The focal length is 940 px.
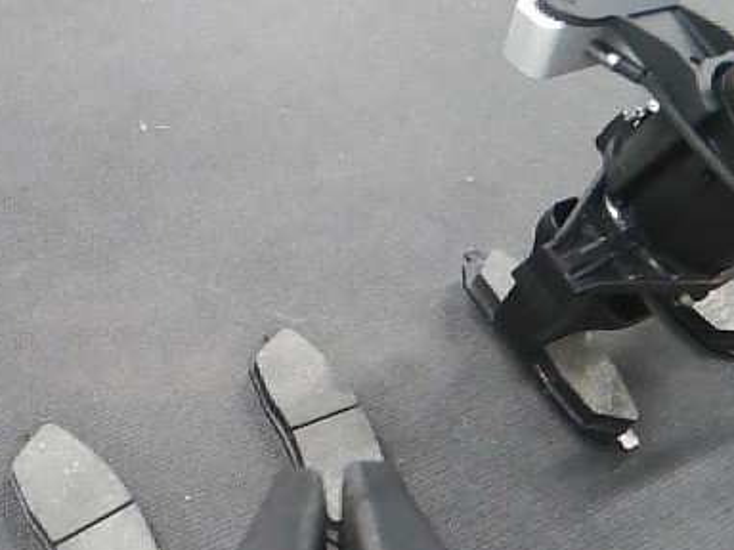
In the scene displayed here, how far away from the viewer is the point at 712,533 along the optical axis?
15.47 inches

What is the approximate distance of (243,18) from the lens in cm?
59.1

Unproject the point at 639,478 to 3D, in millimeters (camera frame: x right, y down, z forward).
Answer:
(116, 87, 405)

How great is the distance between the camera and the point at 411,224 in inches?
19.18

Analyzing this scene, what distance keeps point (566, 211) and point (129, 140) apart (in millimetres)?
237

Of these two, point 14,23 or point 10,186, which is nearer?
point 10,186

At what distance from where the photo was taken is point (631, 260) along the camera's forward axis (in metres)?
0.36

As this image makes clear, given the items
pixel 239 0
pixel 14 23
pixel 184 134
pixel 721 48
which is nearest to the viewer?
pixel 721 48

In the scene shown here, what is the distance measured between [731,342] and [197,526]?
0.26 m

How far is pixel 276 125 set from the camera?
52.7 centimetres

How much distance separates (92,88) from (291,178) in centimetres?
12.9

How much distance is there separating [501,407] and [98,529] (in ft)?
0.59

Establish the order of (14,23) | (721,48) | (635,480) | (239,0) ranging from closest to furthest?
(721,48) → (635,480) → (14,23) → (239,0)

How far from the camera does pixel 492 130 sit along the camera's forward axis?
54.6 centimetres

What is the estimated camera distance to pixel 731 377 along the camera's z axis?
0.45 metres

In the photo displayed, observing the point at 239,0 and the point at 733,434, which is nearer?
the point at 733,434

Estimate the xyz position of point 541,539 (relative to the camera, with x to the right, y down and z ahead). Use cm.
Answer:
(7.0, 10.7, 38.1)

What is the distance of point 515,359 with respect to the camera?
1.433 feet

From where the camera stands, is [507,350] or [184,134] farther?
[184,134]

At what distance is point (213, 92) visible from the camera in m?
0.54

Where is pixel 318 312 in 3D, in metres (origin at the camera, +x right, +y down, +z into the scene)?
(-0.022, 0.018, 0.441)

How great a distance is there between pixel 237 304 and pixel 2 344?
0.343 ft

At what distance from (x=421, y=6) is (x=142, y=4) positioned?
0.587ft
